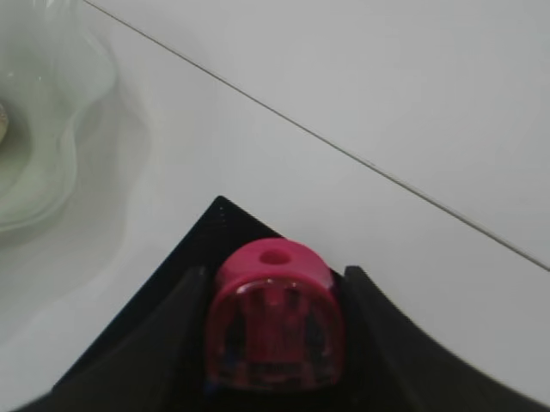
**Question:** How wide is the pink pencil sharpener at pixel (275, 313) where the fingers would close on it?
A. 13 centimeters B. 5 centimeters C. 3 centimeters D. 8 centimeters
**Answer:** C

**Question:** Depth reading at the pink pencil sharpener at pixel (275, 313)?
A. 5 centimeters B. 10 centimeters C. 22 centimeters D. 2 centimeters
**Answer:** B

